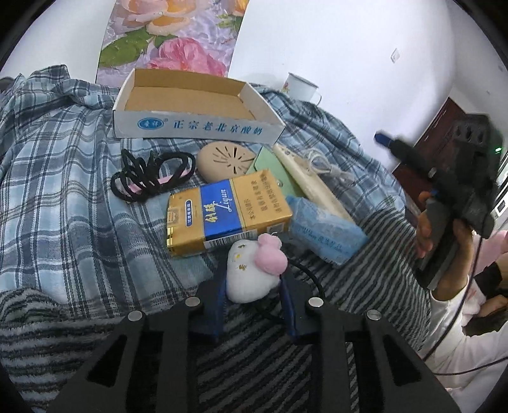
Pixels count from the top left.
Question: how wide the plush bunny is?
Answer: 32 mm

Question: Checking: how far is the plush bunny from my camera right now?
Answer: 96 mm

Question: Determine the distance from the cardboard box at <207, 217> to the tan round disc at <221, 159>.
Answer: 90 mm

